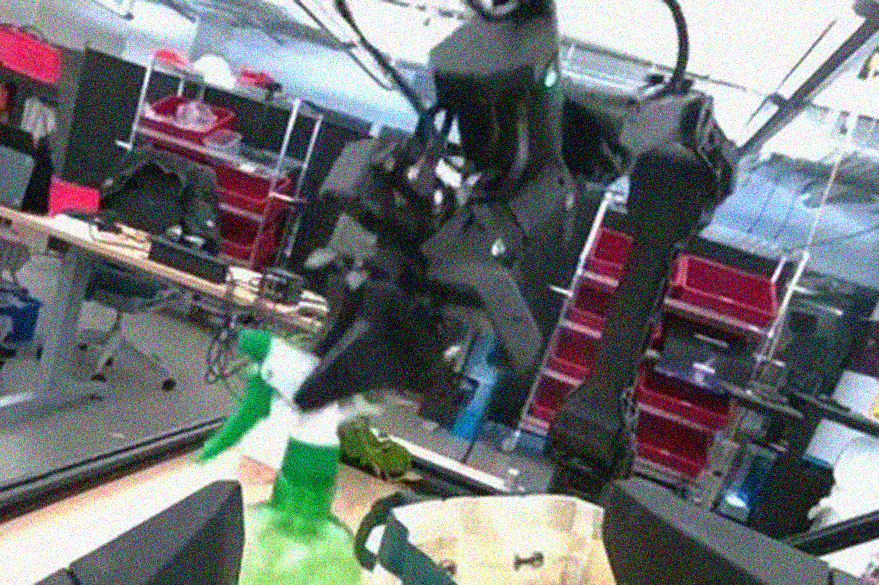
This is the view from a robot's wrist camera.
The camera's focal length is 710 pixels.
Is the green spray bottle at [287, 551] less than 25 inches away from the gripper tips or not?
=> yes
